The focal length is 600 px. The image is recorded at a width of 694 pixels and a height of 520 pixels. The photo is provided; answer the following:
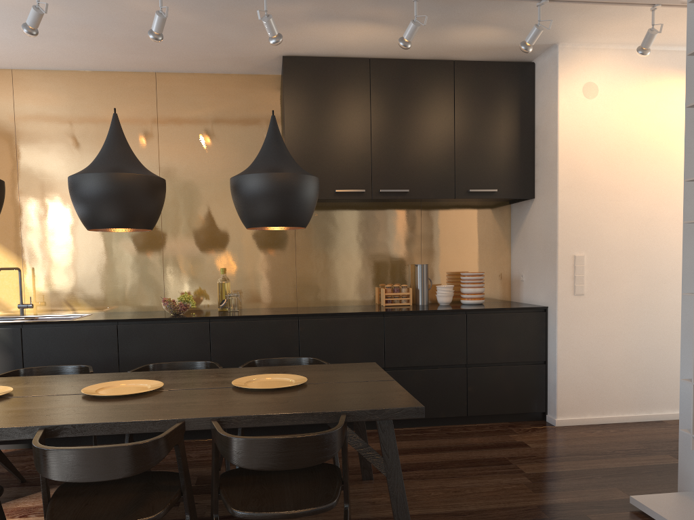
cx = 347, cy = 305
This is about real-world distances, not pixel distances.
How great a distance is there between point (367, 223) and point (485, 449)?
6.92 ft

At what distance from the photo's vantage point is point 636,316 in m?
4.51

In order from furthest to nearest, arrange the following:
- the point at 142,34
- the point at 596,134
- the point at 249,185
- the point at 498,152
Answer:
1. the point at 498,152
2. the point at 596,134
3. the point at 142,34
4. the point at 249,185

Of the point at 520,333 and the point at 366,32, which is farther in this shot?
the point at 520,333

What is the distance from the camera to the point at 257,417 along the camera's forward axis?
226cm

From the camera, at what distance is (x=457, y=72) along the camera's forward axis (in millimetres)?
4587

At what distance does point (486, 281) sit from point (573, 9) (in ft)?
7.29

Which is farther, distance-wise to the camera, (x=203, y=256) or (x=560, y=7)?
(x=203, y=256)

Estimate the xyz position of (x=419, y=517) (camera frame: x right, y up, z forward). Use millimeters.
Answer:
(355, -1036, 2918)

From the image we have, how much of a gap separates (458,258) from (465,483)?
2309mm

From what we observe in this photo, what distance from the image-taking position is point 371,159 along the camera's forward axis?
4.54 metres

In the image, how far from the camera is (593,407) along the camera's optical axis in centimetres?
451

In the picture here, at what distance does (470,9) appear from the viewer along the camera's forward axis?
3687 millimetres

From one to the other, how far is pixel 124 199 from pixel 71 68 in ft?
9.16

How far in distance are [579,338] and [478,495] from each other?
1.81 m

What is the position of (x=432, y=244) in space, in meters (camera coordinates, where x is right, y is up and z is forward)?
(0.73, 0.52, 5.14)

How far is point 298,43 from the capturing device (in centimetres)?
420

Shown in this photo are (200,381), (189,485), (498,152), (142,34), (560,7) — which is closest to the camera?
(189,485)

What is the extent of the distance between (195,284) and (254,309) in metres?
0.55

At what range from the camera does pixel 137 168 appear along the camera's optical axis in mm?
2603

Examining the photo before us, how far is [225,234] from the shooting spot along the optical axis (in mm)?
4906

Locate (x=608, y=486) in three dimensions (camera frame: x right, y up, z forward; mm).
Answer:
(1427, -992, 3274)

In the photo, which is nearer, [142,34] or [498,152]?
[142,34]
